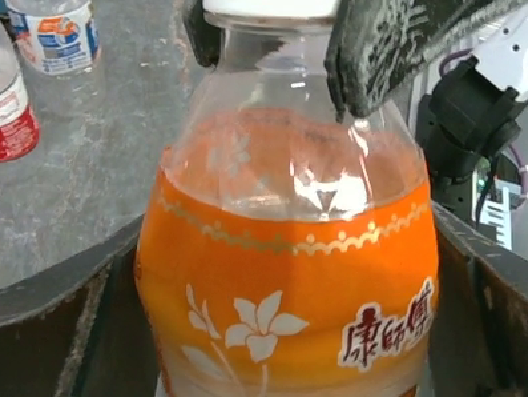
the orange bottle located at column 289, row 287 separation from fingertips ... 65 mm
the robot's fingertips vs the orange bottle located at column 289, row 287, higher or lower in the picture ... higher
